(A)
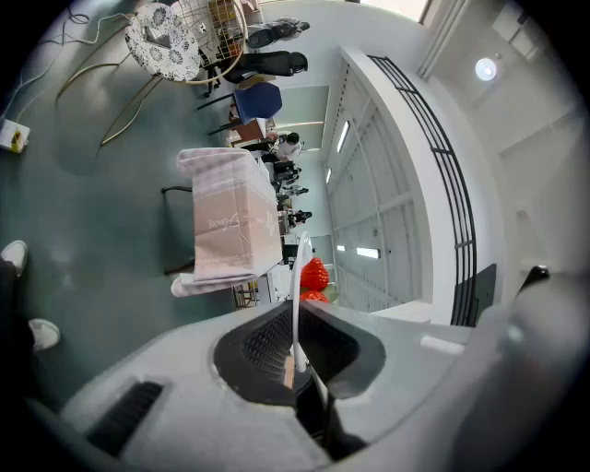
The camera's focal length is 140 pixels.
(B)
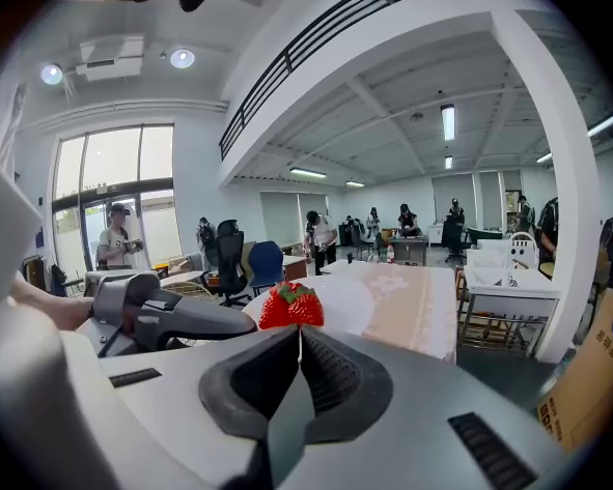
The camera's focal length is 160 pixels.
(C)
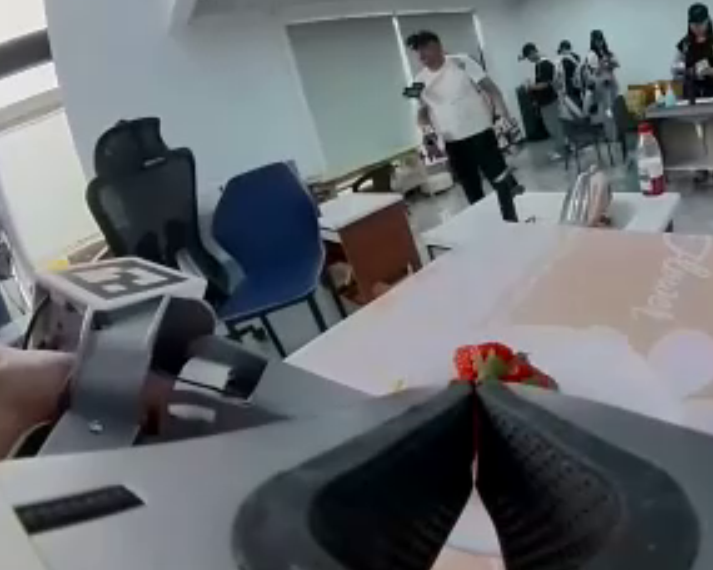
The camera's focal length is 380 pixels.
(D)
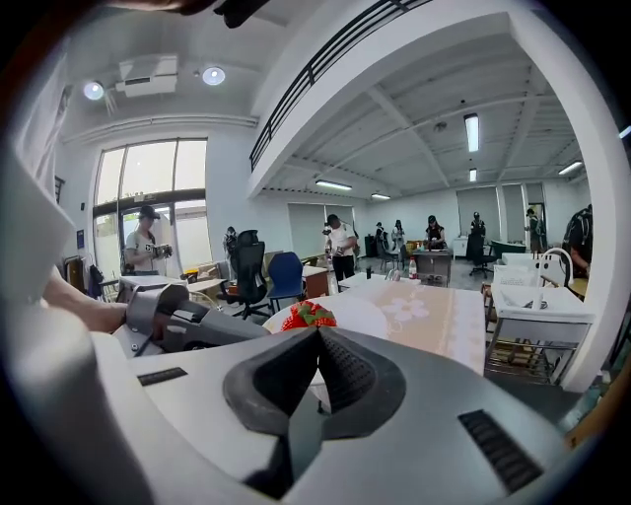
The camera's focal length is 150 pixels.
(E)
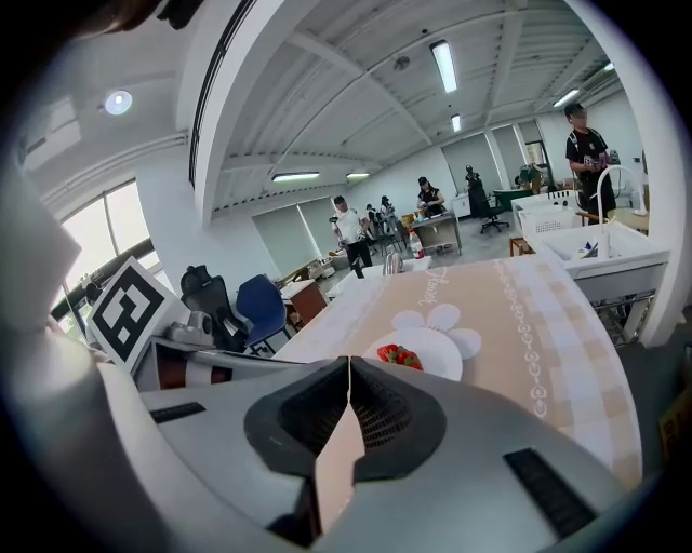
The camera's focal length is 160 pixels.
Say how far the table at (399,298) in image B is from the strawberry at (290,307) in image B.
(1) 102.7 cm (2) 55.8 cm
2
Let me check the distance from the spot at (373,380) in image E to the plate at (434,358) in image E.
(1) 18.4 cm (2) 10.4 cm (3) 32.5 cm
1
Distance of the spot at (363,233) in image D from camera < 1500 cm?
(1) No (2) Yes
2
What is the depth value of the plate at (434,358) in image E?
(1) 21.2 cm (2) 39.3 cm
1
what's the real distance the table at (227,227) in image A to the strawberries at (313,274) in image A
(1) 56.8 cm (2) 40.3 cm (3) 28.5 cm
1
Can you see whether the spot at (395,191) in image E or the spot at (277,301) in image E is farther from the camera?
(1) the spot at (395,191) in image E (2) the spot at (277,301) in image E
1
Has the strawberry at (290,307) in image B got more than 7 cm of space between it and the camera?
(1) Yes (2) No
1
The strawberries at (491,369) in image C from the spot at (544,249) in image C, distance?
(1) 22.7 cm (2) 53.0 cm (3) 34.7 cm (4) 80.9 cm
3
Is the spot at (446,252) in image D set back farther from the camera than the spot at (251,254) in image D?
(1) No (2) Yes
2
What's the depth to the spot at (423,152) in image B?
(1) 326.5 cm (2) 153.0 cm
1
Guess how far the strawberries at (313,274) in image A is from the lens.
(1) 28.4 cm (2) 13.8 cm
2
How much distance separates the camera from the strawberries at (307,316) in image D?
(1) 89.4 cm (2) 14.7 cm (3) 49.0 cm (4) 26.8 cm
2
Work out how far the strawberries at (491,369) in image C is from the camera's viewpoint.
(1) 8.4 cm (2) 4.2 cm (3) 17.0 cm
3
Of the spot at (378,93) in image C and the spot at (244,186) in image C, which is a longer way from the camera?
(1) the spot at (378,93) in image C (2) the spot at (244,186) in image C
1
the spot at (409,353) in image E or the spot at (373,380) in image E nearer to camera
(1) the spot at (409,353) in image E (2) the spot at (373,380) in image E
2
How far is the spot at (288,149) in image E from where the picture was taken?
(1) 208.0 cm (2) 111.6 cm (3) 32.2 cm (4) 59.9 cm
1
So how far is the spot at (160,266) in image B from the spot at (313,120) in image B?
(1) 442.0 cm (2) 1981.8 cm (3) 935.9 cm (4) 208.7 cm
1
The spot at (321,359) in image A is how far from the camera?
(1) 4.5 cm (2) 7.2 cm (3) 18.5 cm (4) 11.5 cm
2
